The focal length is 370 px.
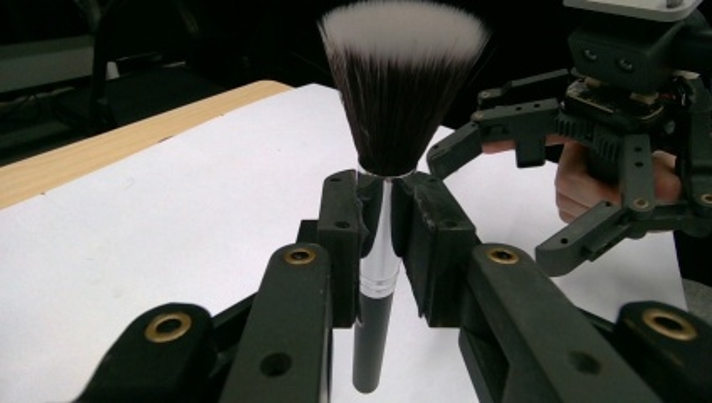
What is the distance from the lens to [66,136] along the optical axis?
1.545 m

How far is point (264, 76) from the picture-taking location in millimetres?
1027

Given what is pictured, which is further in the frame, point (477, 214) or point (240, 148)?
point (240, 148)

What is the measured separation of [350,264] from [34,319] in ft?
0.795

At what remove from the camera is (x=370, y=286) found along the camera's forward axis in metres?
0.117

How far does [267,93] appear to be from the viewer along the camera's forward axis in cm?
58.3

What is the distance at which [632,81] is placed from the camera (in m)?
0.180

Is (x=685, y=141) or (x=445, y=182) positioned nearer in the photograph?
(x=685, y=141)

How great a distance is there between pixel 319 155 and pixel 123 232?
0.676 ft

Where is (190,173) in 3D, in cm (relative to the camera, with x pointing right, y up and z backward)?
(-16.2, 2.7, -35.5)

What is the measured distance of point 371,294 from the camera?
120 mm

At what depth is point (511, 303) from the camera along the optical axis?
0.061 metres

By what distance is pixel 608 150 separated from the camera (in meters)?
0.189

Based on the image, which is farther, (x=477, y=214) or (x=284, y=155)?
(x=284, y=155)

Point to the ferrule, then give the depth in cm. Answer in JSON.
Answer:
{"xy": [376, 244], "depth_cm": 10.4}

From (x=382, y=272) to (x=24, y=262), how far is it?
274 mm

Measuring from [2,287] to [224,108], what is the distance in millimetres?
349

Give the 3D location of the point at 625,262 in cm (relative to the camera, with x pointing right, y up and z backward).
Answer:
(24.5, -5.5, -32.8)
